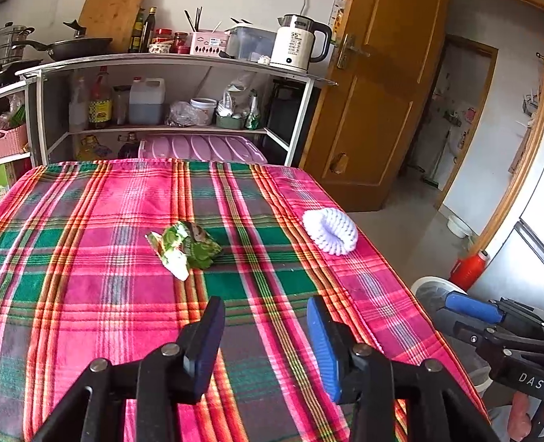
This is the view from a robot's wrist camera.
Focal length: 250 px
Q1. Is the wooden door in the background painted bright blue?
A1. No, it is not.

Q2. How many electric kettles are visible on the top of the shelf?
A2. One kettle.

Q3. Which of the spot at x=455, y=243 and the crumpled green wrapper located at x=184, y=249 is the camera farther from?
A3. I'd go with the spot at x=455, y=243.

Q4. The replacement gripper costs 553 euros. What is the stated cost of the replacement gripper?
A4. The replacement gripper costs 553 euros.

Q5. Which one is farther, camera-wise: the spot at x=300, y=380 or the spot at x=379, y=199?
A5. The farther one is the spot at x=379, y=199.

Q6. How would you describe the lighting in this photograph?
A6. The scene is brightly and fairly evenly lit, with the doorway area somewhat dimmer.

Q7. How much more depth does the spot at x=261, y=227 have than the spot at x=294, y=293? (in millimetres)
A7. The spot at x=261, y=227 is farther by 81 mm.

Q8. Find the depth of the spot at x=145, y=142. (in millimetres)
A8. Close to 951 mm.

